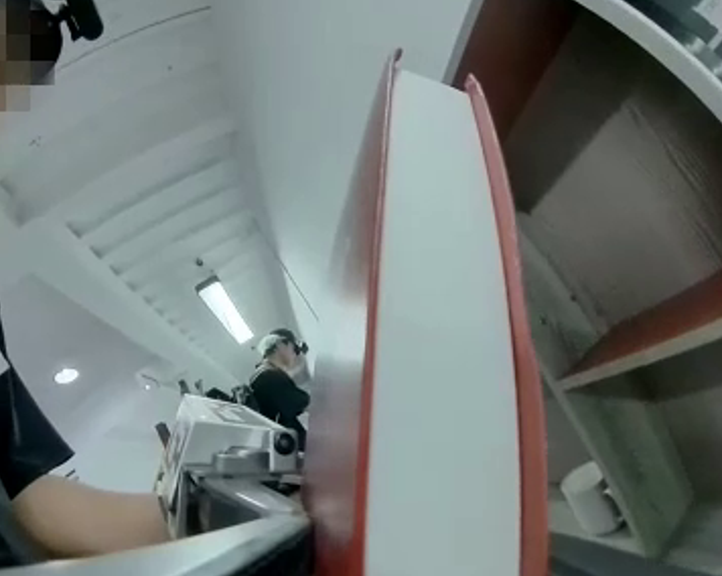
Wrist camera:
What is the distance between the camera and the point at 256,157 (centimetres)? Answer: 158.6 cm.
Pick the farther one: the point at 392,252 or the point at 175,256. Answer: The point at 175,256.
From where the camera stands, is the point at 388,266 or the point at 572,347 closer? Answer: The point at 388,266.
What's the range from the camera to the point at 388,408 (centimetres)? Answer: 5.8 cm.
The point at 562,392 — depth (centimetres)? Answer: 26.9 cm.
